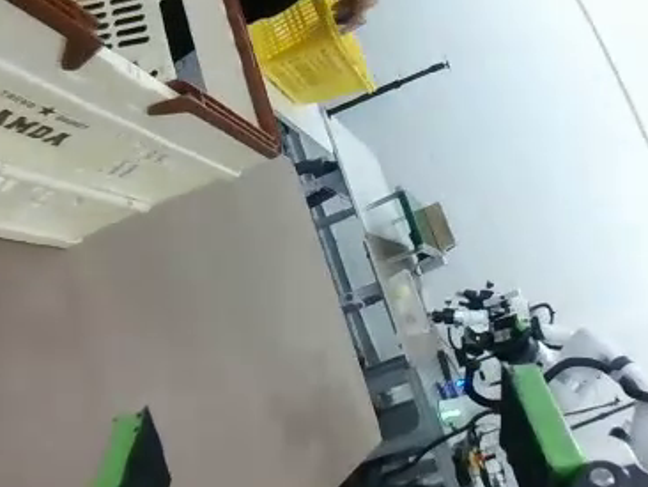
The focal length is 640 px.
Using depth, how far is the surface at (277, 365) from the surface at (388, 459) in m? 2.26 m
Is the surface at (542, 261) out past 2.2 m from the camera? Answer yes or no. yes
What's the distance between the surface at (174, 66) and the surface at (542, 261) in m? 4.15 m
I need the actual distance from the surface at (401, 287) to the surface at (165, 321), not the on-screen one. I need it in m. 2.35 m
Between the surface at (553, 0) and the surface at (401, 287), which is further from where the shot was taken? the surface at (553, 0)
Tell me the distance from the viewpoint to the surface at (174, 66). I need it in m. 0.50 m
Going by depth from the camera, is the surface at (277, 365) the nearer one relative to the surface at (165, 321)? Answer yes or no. no
